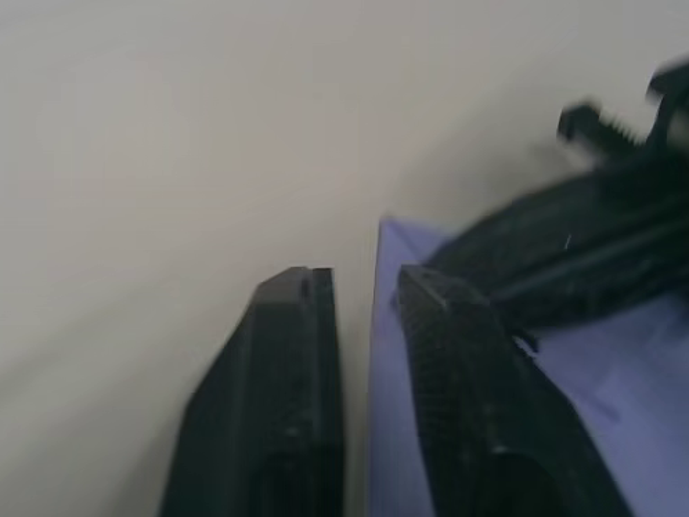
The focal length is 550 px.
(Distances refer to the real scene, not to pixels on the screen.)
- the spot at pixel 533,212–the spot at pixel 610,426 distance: 1.9 inches
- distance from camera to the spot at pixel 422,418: 3.1 inches
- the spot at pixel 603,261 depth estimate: 4.4 inches
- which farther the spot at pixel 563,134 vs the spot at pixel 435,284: the spot at pixel 563,134
